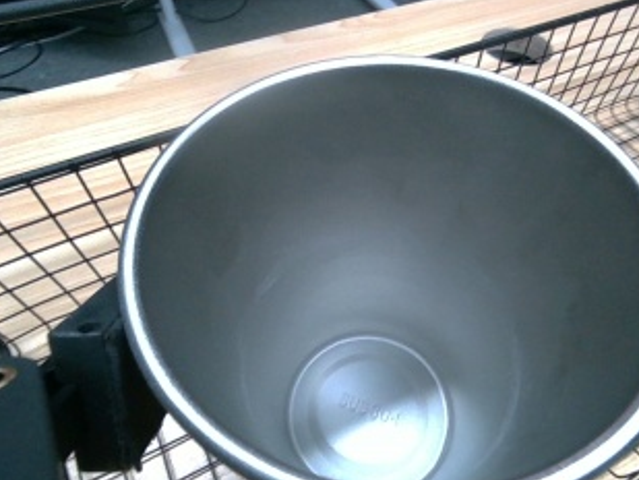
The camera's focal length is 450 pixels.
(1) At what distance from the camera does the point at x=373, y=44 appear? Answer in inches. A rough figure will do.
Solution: Maybe 12 in.
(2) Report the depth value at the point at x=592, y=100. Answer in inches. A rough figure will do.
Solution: Close to 11 in.
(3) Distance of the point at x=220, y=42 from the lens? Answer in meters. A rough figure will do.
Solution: 1.49 m, roughly.
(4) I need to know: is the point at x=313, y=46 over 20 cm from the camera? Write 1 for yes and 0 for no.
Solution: 1
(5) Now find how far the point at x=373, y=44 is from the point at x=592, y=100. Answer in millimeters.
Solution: Around 147 mm, point to point.
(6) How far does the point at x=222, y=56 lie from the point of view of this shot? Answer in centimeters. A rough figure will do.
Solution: Close to 30 cm.
